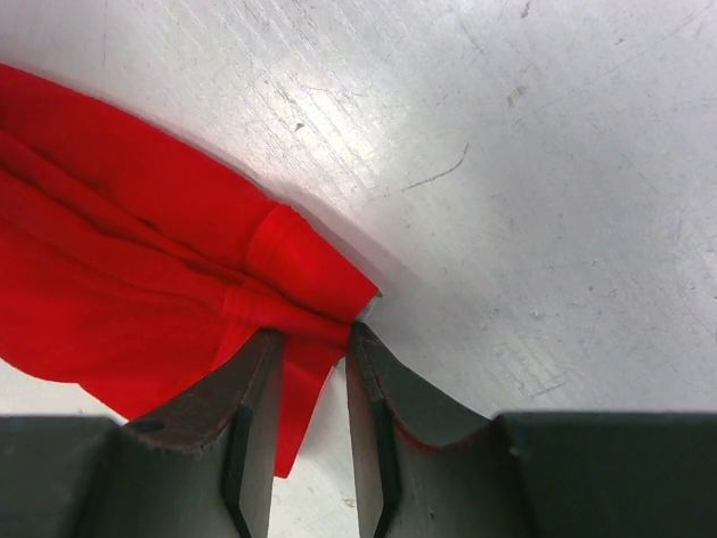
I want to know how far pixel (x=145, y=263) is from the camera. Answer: Pixel (x=145, y=263) sits about 14.0 centimetres away.
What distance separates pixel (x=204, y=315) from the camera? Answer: About 14.5 centimetres from the camera.
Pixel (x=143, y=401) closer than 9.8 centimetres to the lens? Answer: Nope.
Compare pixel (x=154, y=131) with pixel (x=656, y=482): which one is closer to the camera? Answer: The nearer one is pixel (x=656, y=482).
